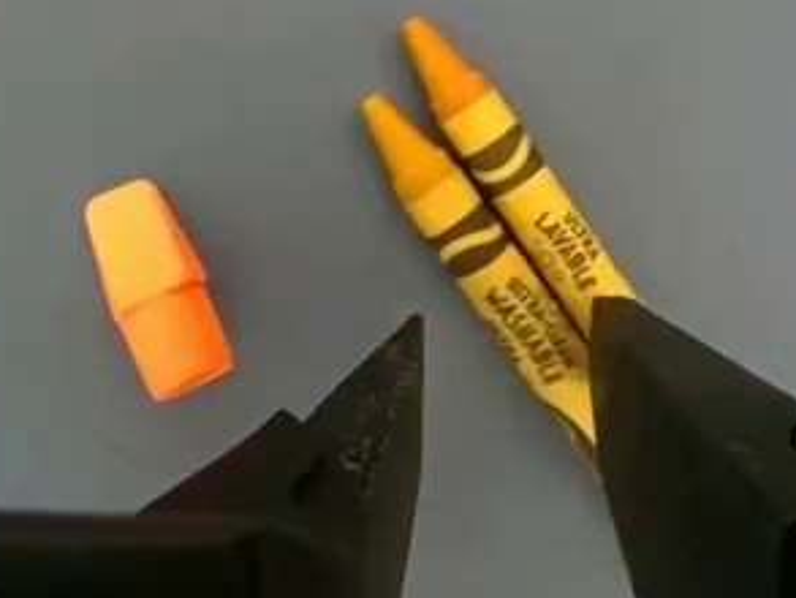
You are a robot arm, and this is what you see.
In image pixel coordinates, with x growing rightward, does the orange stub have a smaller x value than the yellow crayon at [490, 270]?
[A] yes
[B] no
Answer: [A]
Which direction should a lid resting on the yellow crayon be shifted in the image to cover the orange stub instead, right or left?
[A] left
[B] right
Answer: [A]
